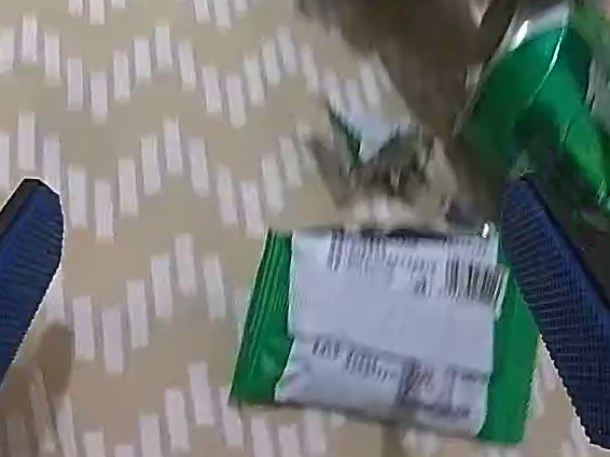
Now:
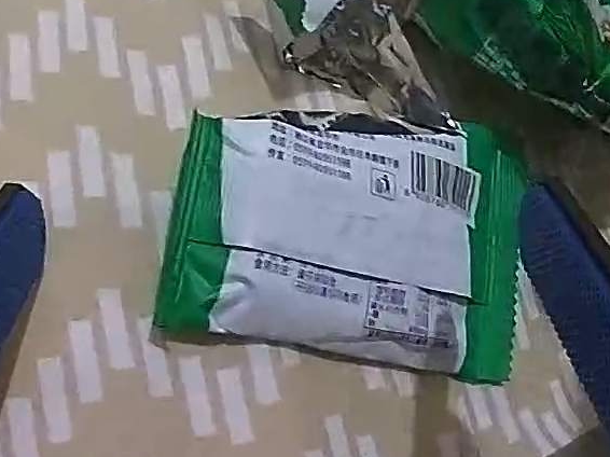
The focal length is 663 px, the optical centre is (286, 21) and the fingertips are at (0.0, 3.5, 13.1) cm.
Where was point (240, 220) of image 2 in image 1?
[303, 313]
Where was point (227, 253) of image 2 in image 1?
[292, 340]
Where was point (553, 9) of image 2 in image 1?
[577, 131]
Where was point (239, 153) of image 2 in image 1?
[305, 261]
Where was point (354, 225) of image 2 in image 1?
[395, 317]
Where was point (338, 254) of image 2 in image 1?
[381, 340]
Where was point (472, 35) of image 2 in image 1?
[507, 153]
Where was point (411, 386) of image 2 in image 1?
[435, 444]
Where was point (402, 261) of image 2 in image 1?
[434, 346]
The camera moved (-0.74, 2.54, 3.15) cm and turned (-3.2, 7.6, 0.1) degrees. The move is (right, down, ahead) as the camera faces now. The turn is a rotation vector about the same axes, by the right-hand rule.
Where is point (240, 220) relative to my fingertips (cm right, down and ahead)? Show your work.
In image 1: (303, 313)
Lens distortion: too large to triangulate
Estimated depth: about 12.6 cm
Right of the camera = (x - centre x) * depth / focal length = (240 - 286) * 12.6 / 663 = -0.9 cm
Down from the camera = (y - centre y) * depth / focal length = (220 - 21) * 12.6 / 663 = 3.8 cm
Offset = (right, down, depth) - fingertips = (-0.9, 3.8, 12.6) - (0.0, 3.5, 13.1) = (-0.9, 0.3, -0.5) cm
Between the fingers? yes
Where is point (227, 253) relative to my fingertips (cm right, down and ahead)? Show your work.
In image 1: (292, 340)
Lens distortion: too large to triangulate
Estimated depth: about 12.1 cm
Right of the camera: about -1.1 cm
Down from the camera: about 4.4 cm
Offset = (right, down, depth) - fingertips = (-1.1, 4.4, 12.1) - (0.0, 3.5, 13.1) = (-1.1, 0.9, -1.0) cm
Between the fingers? yes
